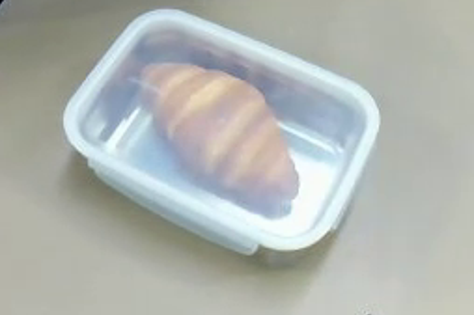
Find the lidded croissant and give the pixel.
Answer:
x=217, y=131
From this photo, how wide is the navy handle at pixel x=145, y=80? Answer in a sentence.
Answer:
I can't spot any navy handle.
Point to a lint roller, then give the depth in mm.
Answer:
I can't see the lint roller here.
